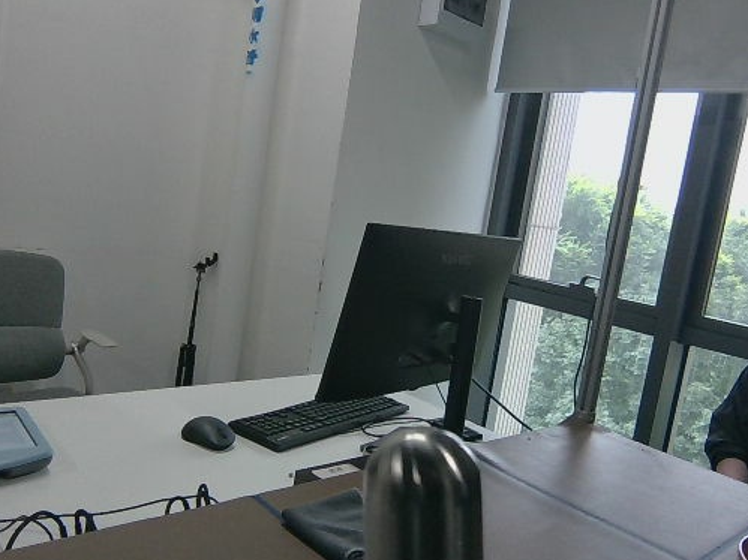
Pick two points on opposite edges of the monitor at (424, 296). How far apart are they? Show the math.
Real size ≈ 30.9 cm
Edges: (400, 389), (441, 231)
Apparent size = sqrt((441 - 400)^2 + (389 - 231)^2) = 163 px
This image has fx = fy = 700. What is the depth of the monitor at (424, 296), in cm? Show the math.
Depth = focal length * real size / apparent size = 700 * 30.9 / 163 = 132.7 cm
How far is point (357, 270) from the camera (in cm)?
111.5
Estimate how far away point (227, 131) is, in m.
2.789
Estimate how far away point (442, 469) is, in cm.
12.4
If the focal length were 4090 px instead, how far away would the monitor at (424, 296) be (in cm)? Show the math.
Depth = focal length * real size / apparent size = 4090 * 30.9 / 163 = 775.3 cm
